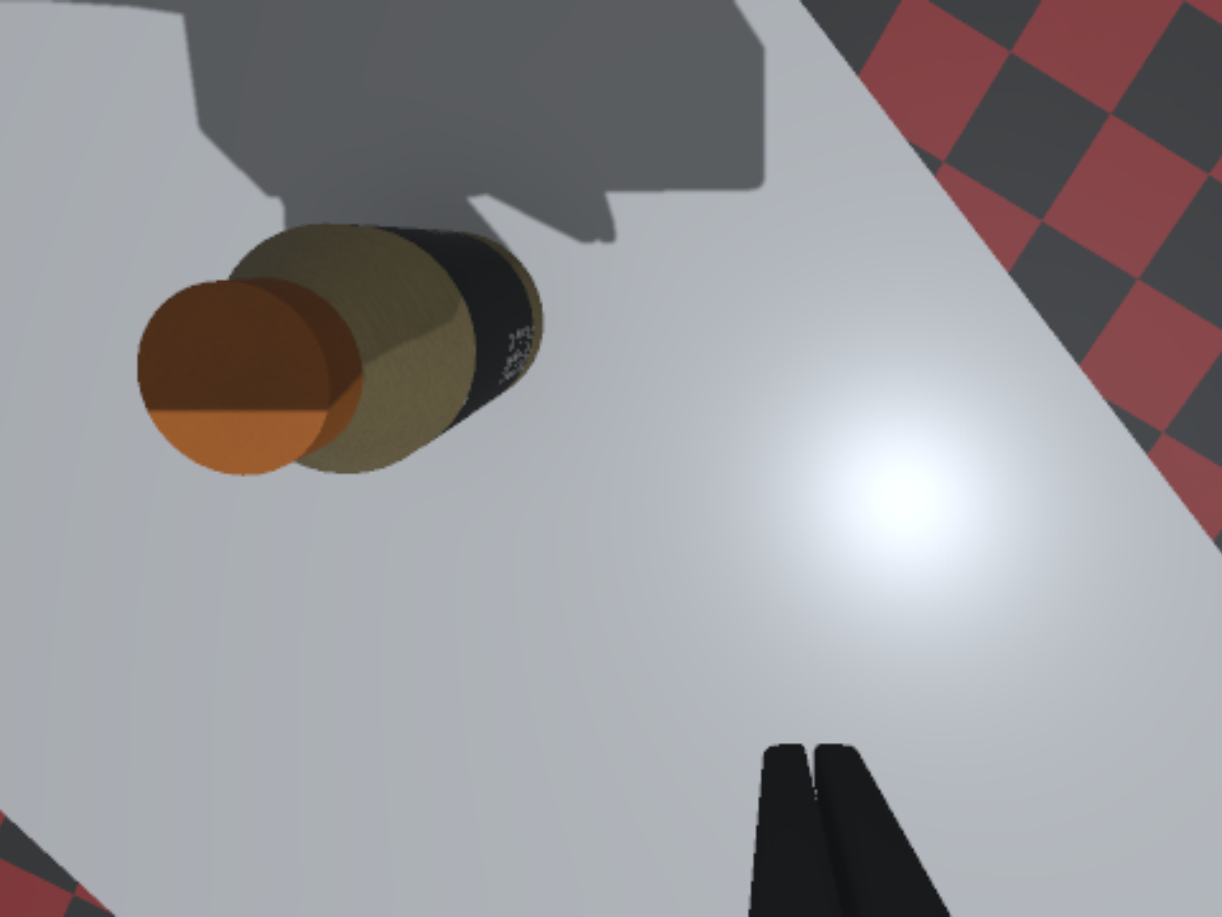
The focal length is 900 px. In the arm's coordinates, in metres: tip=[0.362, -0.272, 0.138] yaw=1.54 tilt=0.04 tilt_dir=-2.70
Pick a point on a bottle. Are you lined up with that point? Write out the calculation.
Bottle: pixel (337, 347)
Going straight down, the gripper lands at: (751, 425)
Error right in the image ≈ -0.069 m
Error up in the image ≈ 0.036 m
Image right, in the arm's axes = (cos(yaw), sin(yaw)) = (cos(1.54), sin(1.54)) = (0.031, 1.000)
Image up, in the arm's axes = (-sin(yaw), cos(yaw)) = (-1.000, 0.031)
Move = error right * image right + error up * image up = -0.069 * (0.031, 1.000) + 0.036 * (-1.000, 0.031) = (-0.038, -0.068) m
Target = tip + move = (0.362, -0.272) + (-0.038, -0.068) = (0.324, -0.340) m
Length of the move = sqrt((-0.038)^2 + (-0.068)^2) = 0.078 m
Lined up (within 0.02 m)? 0.078 >= 0.02, so no
